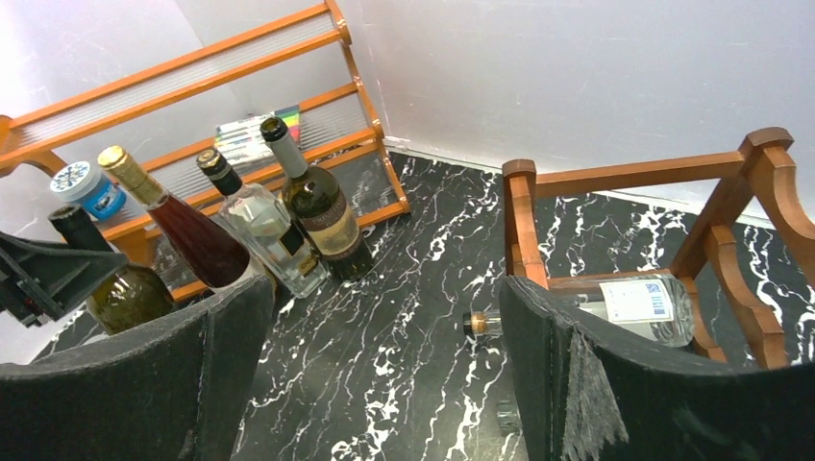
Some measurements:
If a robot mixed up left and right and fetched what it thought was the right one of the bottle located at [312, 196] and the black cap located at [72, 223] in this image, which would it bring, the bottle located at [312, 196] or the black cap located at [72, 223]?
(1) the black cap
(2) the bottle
(1)
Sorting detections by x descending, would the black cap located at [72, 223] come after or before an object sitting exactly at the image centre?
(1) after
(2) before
(1)
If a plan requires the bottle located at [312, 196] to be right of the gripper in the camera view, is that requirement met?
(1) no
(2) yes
(1)
